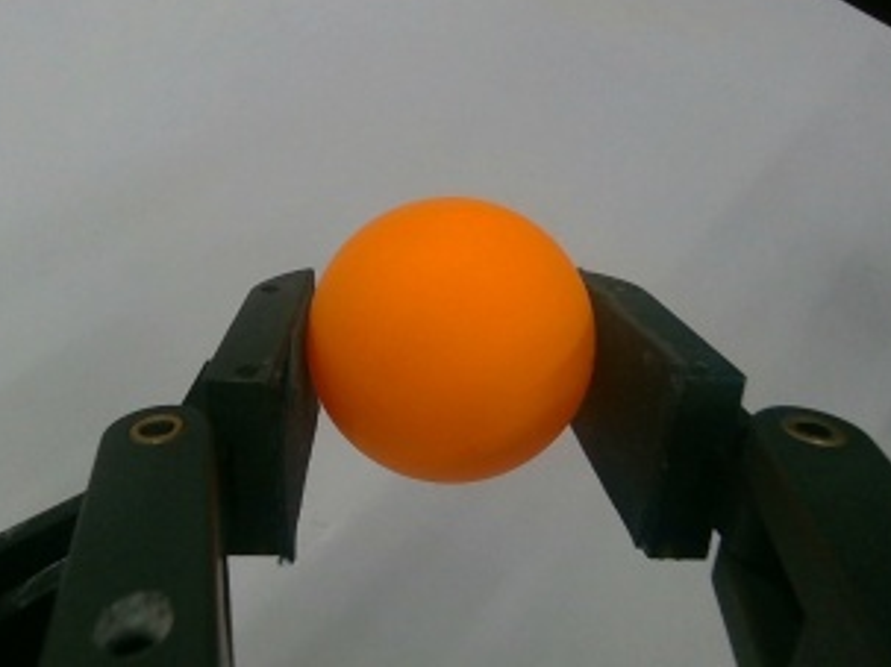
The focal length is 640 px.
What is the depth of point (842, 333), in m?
0.23
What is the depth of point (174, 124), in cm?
23.4
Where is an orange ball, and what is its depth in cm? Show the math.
Pixel: (451, 309)
Opposite edges: (310, 339), (592, 339)
Size in pixels = 592 − 310 = 282 px
Actual size ≈ 3.9 cm
Distance = focal length × actual size ÷ size in pixels = 640 × 3.9 ÷ 282 = 8.9 cm
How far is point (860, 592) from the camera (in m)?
0.05
